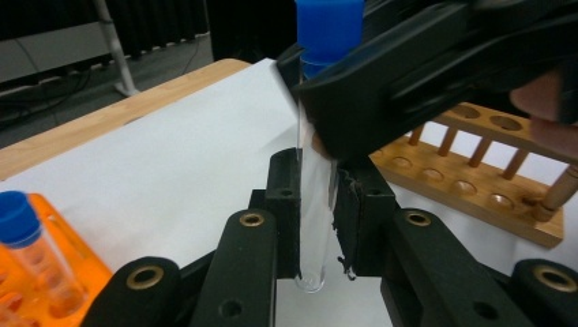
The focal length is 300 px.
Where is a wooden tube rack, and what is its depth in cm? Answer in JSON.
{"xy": [517, 203], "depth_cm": 26.3}
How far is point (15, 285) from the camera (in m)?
0.159
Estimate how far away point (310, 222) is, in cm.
9.0
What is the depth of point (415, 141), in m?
0.318
